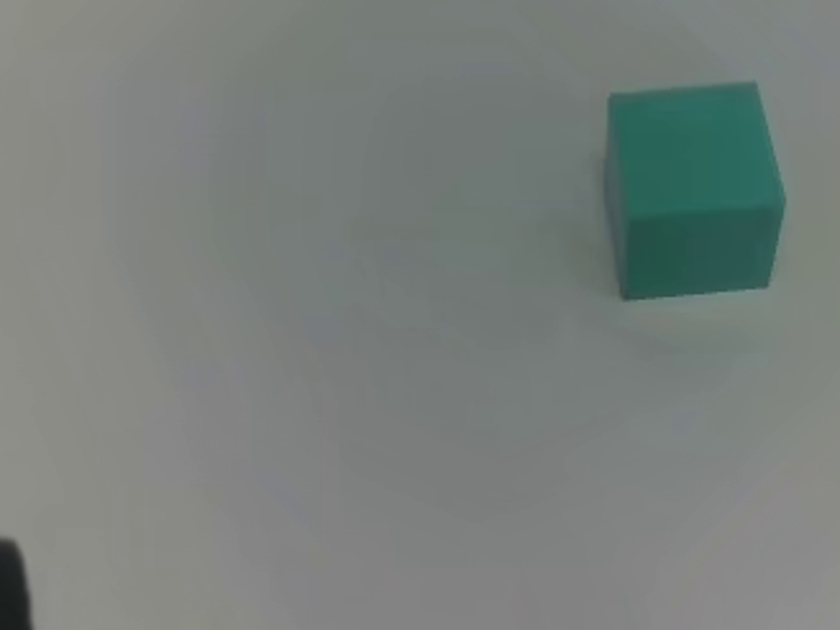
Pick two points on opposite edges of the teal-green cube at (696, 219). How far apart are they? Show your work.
Actual size ≈ 5.6 cm
Opposite edges: (684, 87), (703, 293)
Apparent size = √((703 − 684)² + (293 − 87)²) = 207 px
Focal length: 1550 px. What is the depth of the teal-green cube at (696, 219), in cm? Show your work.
Distance = focal length × actual size ÷ apparent size = 1550 × 5.6 ÷ 207 = 41.9 cm
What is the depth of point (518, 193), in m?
0.45
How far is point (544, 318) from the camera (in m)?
0.42
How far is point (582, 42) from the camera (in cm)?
47.8
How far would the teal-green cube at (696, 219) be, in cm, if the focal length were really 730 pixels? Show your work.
Distance = focal length × actual size ÷ apparent size = 730 × 5.6 ÷ 207 = 19.7 cm
